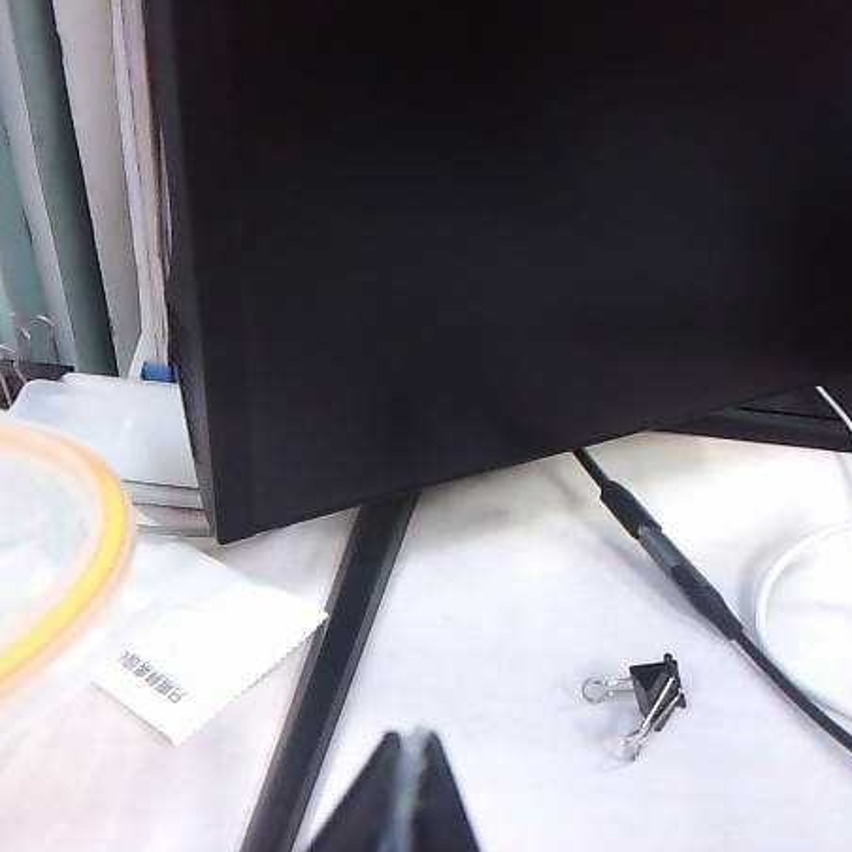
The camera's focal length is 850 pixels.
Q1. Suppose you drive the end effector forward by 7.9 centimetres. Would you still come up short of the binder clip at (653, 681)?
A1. Yep.

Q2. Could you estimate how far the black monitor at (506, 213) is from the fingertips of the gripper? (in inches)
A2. 9.1

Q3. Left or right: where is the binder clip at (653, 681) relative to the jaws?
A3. right

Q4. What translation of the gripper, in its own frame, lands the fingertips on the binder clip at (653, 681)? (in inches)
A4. 2.4 to the right, then 5.8 down, then 6.1 forward

